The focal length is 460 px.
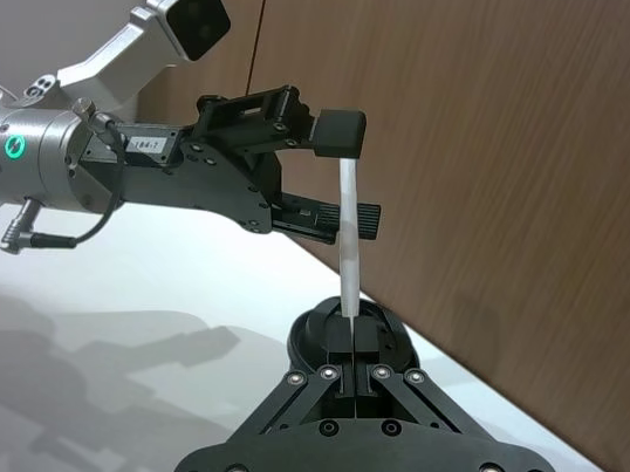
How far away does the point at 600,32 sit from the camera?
0.349 metres

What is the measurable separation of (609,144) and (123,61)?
1.191 feet

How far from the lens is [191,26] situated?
0.296 meters

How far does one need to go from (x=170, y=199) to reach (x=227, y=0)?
0.537 m

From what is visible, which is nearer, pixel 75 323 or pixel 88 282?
pixel 75 323

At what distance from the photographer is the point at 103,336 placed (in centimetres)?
39.7

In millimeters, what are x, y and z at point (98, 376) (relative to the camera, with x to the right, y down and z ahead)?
(-168, 110, 360)

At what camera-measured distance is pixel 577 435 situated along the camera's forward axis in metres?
0.413

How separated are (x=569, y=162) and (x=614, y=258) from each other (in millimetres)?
86

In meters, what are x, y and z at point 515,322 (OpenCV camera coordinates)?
(0.193, 0.083, 0.438)

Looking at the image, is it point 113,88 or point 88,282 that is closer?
point 113,88

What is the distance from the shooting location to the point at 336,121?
198 mm

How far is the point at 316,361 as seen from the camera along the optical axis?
279mm

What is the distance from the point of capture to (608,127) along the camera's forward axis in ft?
1.167

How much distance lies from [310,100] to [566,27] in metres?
0.307

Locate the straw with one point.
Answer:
[349,228]

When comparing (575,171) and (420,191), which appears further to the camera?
(420,191)

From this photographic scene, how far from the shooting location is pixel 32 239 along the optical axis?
0.836 feet
